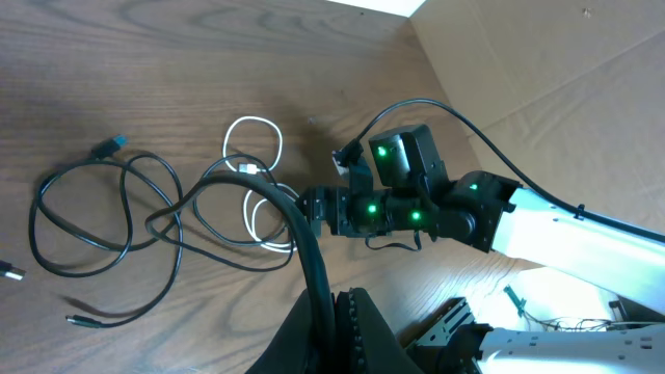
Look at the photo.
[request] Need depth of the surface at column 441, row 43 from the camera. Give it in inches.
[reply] It's 38.2in away.
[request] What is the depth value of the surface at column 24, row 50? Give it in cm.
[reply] Approximately 39.7cm.
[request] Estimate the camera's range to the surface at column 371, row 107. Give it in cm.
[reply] The camera is 75.7cm from the surface at column 371, row 107.
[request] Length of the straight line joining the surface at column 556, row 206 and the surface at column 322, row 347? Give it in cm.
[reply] I'd say 33.4cm.
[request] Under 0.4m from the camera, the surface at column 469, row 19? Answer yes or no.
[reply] No.
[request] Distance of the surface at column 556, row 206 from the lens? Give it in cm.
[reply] 32.6cm.
